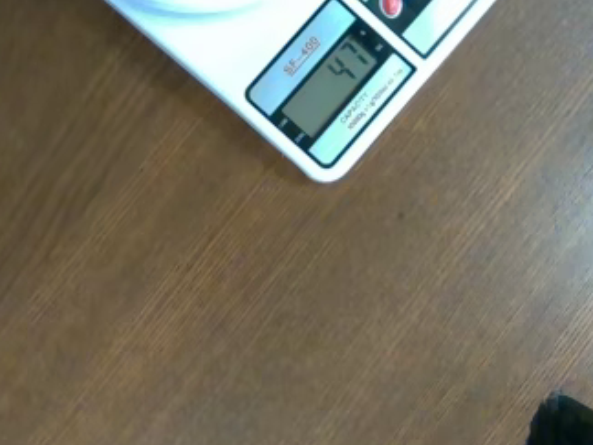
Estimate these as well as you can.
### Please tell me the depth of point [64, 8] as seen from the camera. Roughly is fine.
Point [64, 8] sits about 31 cm away.

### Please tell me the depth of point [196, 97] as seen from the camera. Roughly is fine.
Point [196, 97] sits about 31 cm away.

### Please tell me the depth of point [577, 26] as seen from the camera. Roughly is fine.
Point [577, 26] sits about 31 cm away.

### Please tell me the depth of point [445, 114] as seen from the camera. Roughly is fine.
Point [445, 114] sits about 31 cm away.

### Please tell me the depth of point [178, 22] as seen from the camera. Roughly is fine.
Point [178, 22] sits about 28 cm away.

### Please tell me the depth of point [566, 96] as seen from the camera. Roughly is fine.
Point [566, 96] sits about 31 cm away.

